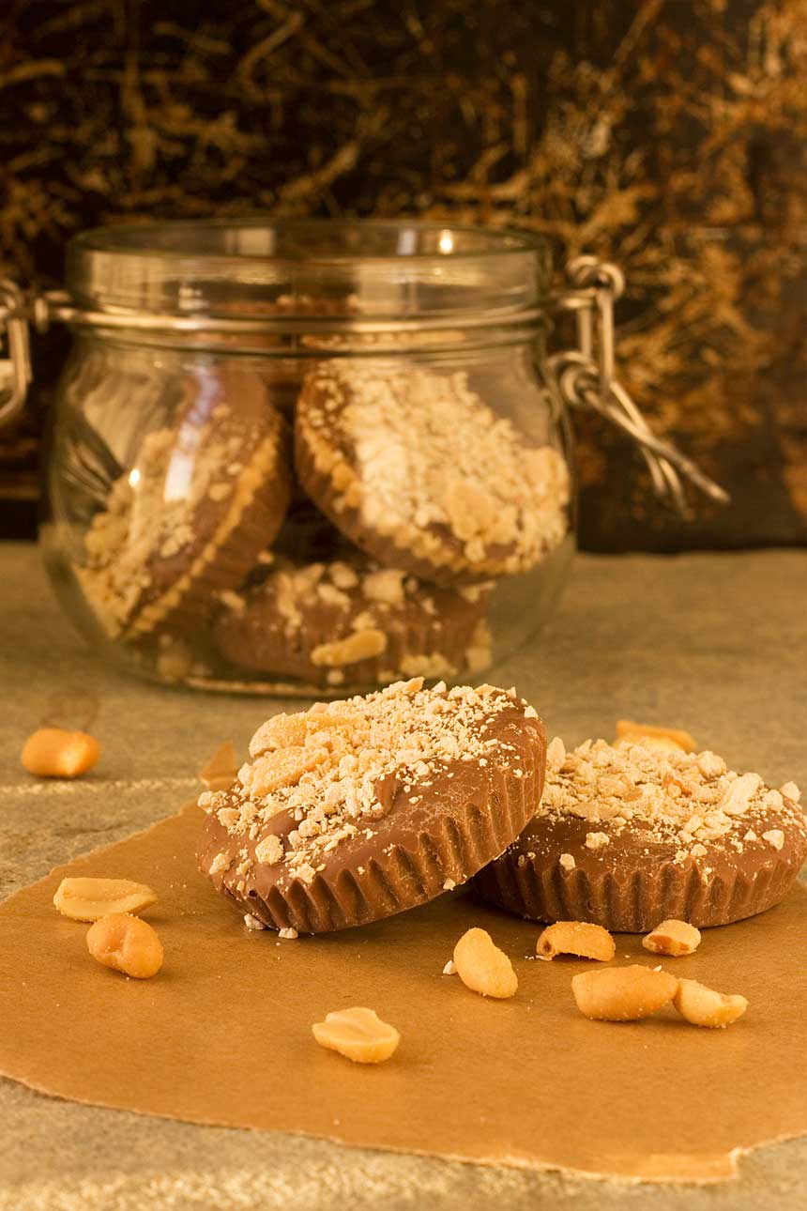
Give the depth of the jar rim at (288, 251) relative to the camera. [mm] 530 mm
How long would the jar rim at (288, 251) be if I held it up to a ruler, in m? 0.09 m
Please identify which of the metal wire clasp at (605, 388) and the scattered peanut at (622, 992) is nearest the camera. the scattered peanut
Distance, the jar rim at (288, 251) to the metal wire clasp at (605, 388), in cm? 7 cm
